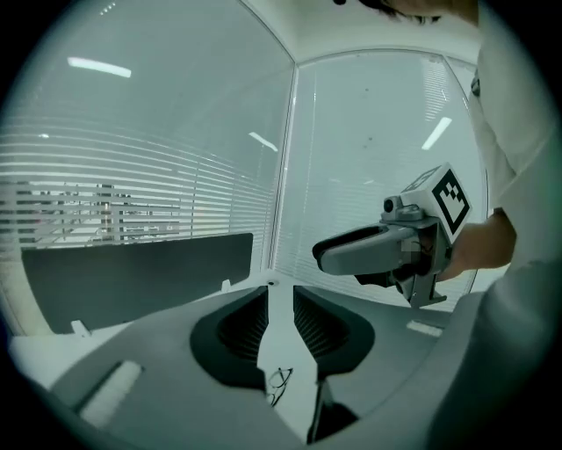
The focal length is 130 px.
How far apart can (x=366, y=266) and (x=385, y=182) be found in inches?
24.78

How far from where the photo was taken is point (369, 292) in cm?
54.4

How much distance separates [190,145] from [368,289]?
0.952 m

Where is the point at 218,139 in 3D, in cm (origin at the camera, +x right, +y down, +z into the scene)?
(-23.4, -31.2, 41.9)

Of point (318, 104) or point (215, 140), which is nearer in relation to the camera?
point (215, 140)

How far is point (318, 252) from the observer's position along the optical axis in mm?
158

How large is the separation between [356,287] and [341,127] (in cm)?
86.5

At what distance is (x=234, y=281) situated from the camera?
0.558 meters

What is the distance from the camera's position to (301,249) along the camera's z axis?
29.55 inches

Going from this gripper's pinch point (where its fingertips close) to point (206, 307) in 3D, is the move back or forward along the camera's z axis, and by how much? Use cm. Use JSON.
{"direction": "back", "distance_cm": 5.1}

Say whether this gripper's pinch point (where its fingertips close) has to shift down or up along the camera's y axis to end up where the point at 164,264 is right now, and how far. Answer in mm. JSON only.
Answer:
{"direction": "down", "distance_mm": 69}

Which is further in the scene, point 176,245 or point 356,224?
point 356,224

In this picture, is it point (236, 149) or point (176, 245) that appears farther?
point (236, 149)

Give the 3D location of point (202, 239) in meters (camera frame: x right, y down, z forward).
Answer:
(-0.263, 0.056, 0.403)

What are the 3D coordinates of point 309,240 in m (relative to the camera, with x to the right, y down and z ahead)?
(0.159, 0.098, 0.726)

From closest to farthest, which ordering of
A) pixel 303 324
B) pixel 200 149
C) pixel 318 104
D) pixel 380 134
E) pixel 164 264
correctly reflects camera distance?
pixel 303 324
pixel 164 264
pixel 200 149
pixel 380 134
pixel 318 104

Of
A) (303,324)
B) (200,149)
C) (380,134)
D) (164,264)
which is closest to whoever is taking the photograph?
(303,324)

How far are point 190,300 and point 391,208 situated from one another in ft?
1.955

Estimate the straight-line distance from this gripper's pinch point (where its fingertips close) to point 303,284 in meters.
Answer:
0.613

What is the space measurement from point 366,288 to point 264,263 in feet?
1.921

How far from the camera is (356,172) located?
58.3cm

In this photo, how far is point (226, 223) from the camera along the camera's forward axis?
1.713 ft

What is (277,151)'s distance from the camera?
735 mm

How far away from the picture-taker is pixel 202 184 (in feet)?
1.332

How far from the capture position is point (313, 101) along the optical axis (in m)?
0.674

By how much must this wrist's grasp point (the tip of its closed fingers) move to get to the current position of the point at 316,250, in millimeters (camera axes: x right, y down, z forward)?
(36, -18, 50)

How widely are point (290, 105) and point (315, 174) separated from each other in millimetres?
565
